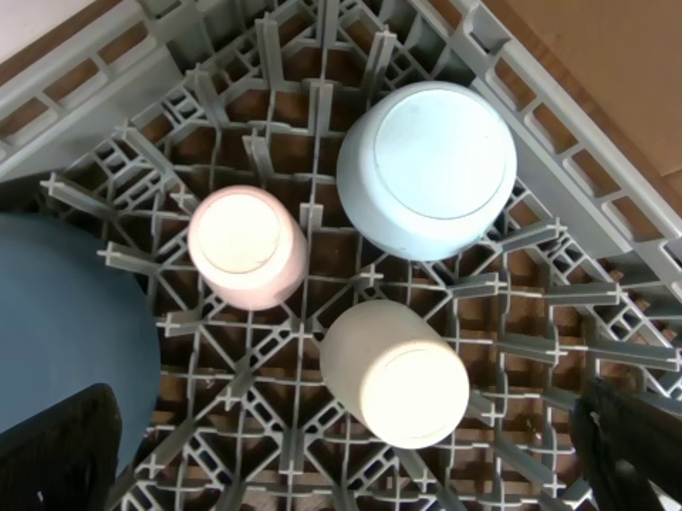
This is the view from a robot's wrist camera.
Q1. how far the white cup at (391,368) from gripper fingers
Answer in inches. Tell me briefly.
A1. 5.4 inches, roughly.

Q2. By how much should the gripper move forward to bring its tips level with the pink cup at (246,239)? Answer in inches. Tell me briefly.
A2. About 6.2 inches along the axis.

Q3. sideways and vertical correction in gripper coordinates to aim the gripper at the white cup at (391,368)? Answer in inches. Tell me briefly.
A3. The gripper should go 1.0 inches right and 2.9 inches down.

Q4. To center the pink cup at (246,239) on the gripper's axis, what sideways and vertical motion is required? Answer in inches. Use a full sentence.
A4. It's 2.0 inches left and 1.0 inches down in the gripper's frame.

